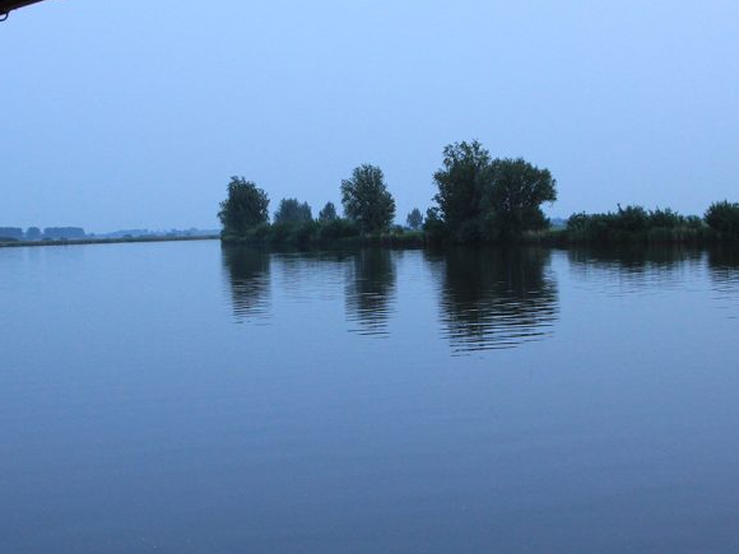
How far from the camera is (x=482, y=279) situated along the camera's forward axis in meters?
34.6

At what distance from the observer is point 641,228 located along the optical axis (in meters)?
57.0

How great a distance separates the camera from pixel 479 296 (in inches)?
1084

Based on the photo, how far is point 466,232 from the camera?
66179 millimetres

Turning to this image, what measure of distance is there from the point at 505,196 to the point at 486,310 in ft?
139

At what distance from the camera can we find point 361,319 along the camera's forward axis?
22.4 meters

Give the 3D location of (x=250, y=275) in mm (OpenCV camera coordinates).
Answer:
(-4617, -47, 43788)

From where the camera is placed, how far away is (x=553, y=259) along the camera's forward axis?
46671mm

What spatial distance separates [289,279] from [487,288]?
34.5ft

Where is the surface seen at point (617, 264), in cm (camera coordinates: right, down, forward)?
(894, -46, 4009)

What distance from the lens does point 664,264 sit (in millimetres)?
39192

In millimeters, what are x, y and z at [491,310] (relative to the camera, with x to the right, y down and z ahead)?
(2558, 695, 23418)

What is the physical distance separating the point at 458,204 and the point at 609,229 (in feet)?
40.3

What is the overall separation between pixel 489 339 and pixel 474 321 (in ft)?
10.2

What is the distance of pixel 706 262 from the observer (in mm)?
39109

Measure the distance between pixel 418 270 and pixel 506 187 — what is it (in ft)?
79.9

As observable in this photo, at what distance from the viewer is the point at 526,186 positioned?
65022 mm
